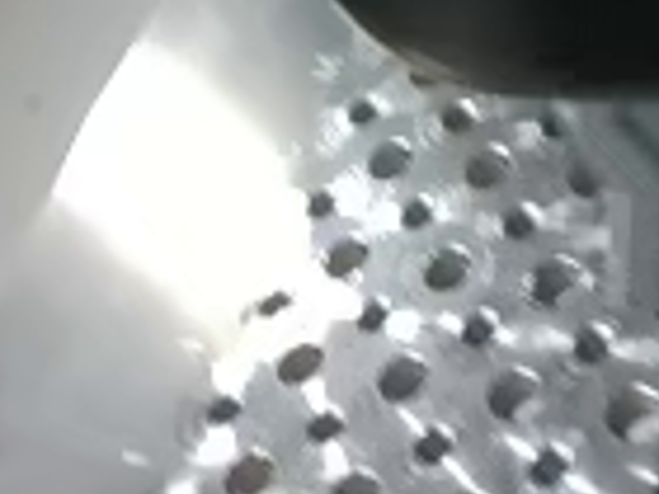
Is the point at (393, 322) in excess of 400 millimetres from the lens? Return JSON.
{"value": false}
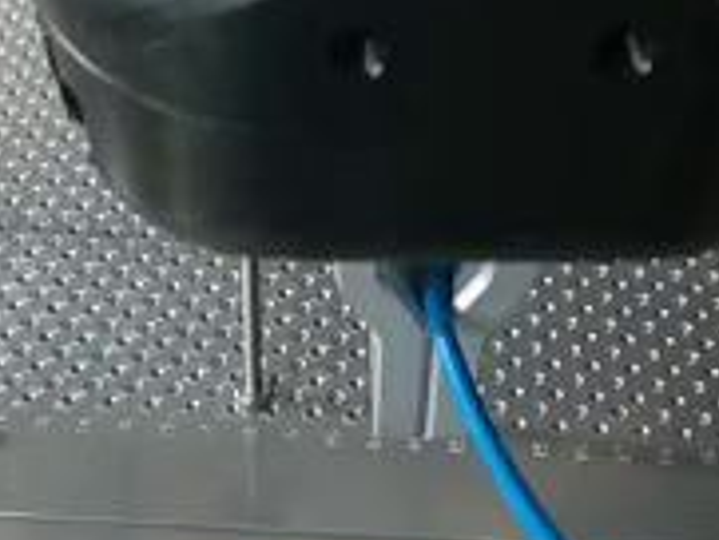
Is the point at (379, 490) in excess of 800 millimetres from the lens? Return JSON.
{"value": false}
